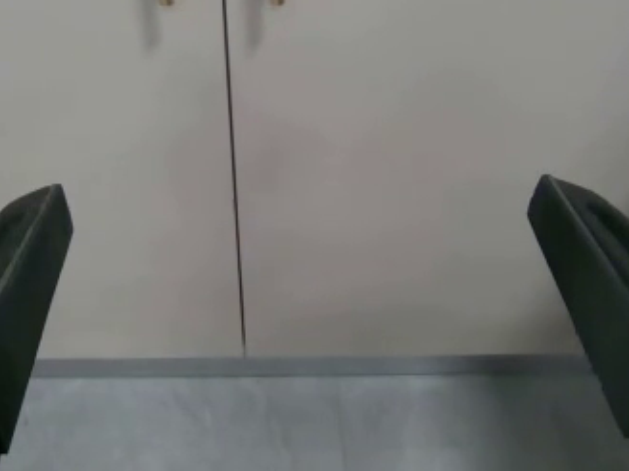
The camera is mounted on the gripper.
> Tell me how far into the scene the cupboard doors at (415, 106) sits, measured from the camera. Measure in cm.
The camera sees the cupboard doors at (415, 106) at a depth of 56.5 cm.
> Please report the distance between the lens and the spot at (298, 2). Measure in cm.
The depth of the spot at (298, 2) is 49.2 cm.
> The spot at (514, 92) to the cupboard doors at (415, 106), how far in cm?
The spot at (514, 92) and the cupboard doors at (415, 106) are 8.7 cm apart.
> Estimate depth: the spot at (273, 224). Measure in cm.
Along the camera's viewing axis, the spot at (273, 224) is 64.8 cm out.
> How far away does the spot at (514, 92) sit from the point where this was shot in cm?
The spot at (514, 92) lies at roughly 56.4 cm from the camera.
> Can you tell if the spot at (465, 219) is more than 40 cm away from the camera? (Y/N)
Y.
